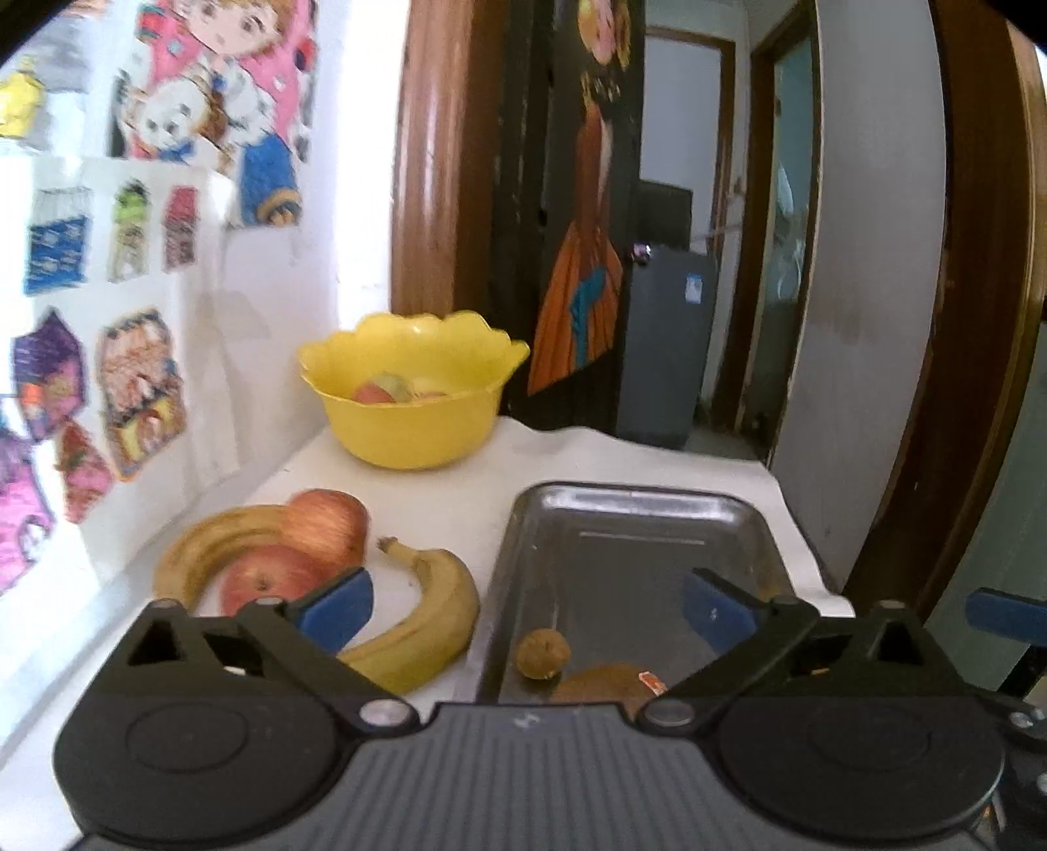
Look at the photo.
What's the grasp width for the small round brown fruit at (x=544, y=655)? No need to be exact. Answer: 1in
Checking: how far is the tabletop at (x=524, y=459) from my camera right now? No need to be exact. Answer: 19in
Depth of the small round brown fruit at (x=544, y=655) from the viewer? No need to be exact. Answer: 9in
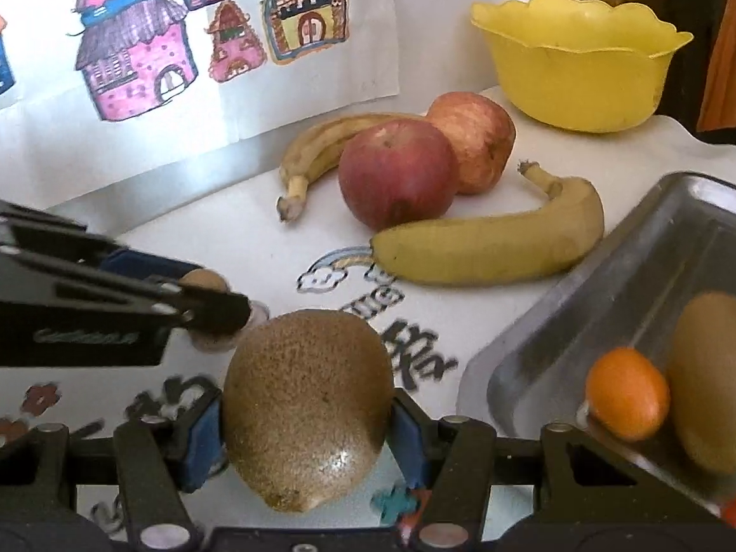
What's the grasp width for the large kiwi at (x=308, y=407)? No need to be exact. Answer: 2in
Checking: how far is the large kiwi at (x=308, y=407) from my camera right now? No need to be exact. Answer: 4in
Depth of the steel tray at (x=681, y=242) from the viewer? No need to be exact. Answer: 9in
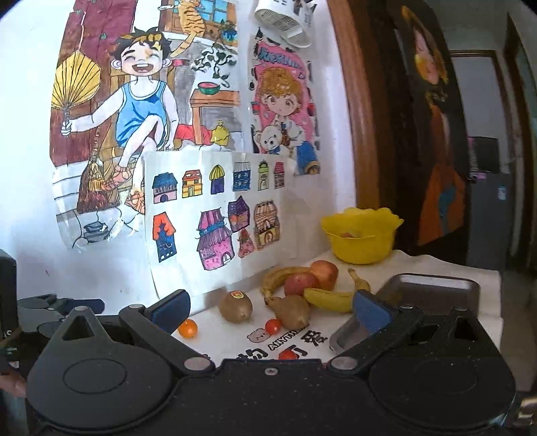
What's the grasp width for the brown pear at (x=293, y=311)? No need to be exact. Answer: 2in
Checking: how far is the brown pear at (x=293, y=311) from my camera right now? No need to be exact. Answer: 15in
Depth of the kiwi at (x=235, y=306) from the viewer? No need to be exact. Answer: 16in
